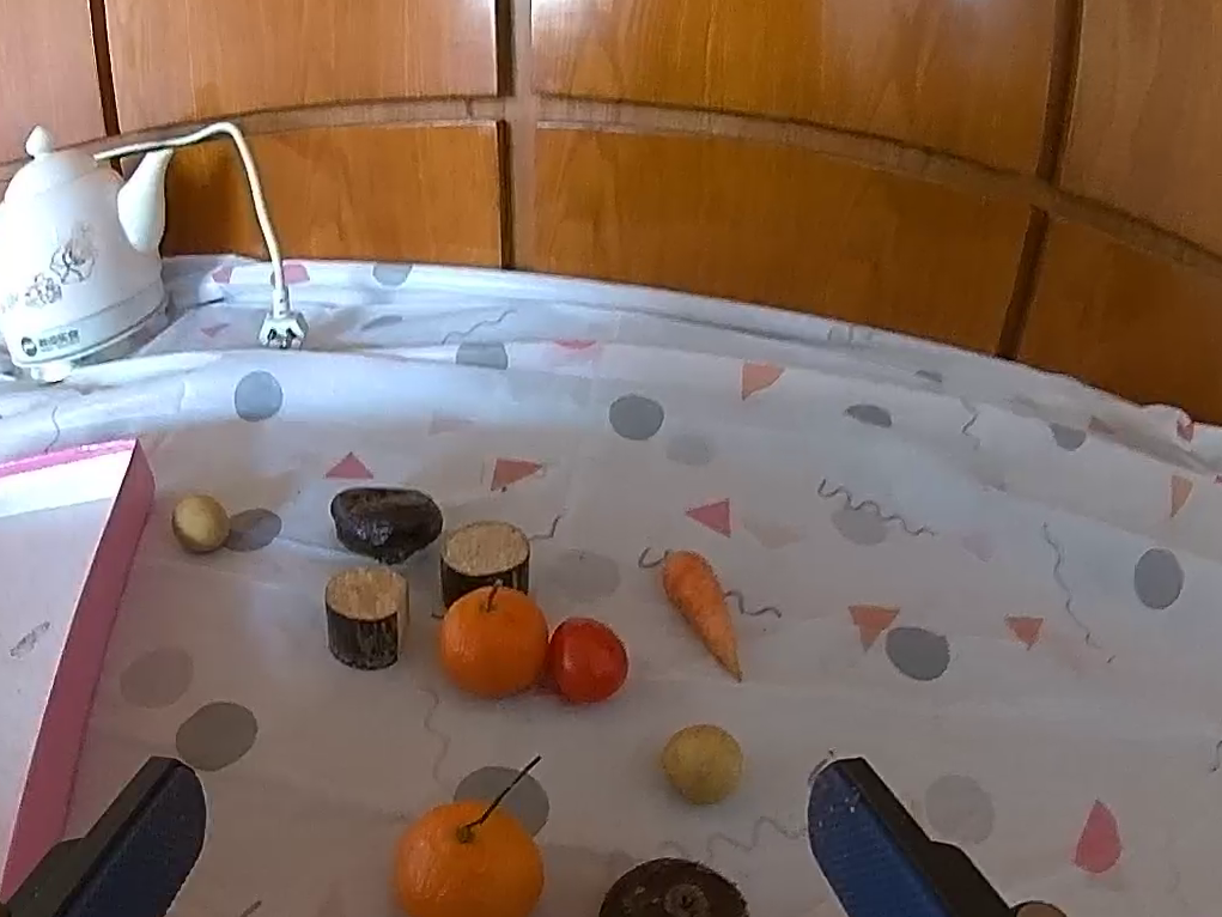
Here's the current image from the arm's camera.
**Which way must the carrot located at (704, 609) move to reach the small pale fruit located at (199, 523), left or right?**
left

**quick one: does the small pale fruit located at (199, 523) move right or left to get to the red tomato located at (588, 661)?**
right

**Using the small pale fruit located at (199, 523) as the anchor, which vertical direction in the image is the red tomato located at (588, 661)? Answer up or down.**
down

